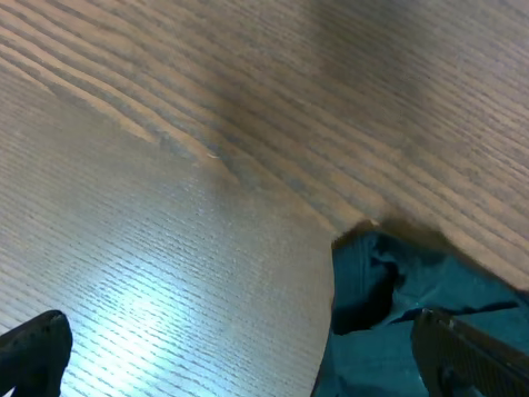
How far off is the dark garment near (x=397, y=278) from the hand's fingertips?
That's about 16.4cm.
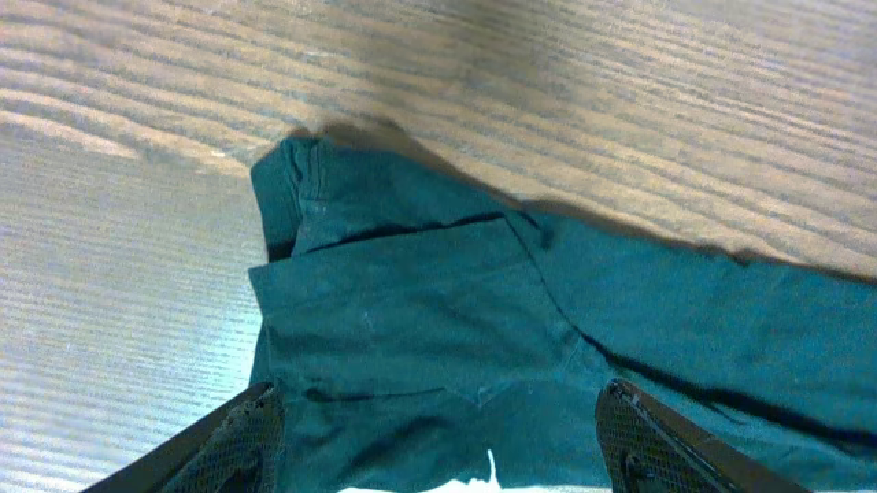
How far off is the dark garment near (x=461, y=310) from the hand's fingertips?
That's about 13.4cm.
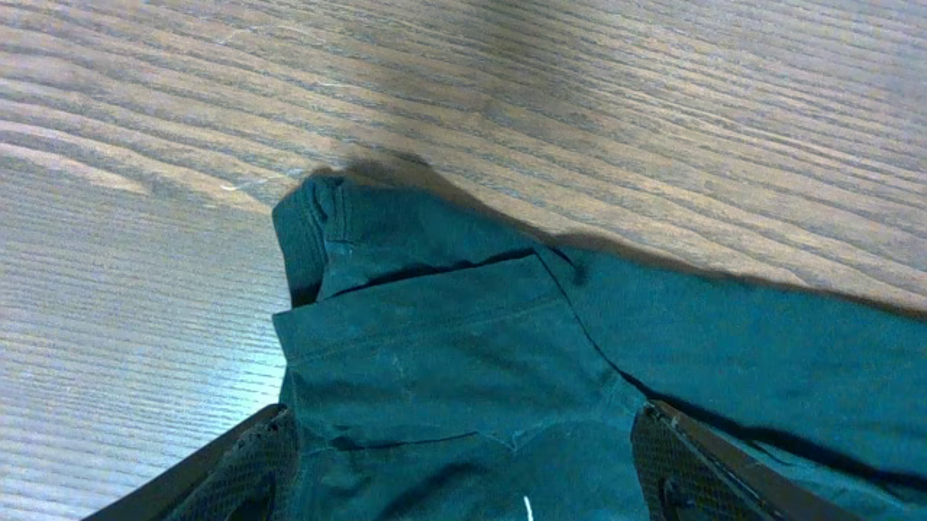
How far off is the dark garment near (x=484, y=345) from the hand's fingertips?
That's about 14.6cm.
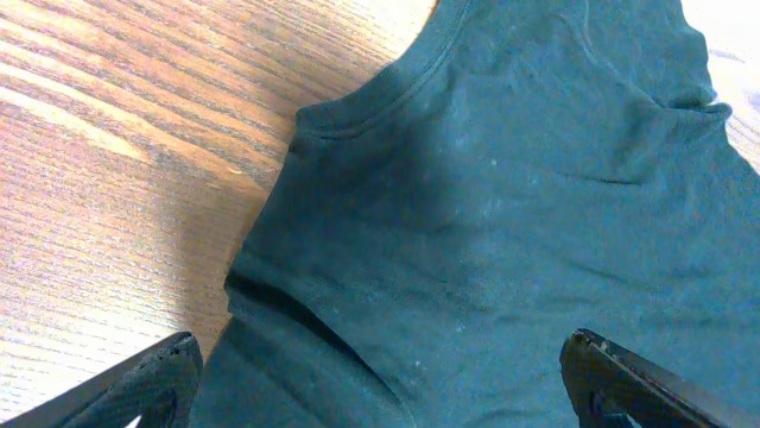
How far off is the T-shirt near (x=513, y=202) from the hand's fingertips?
That's about 17.9cm.
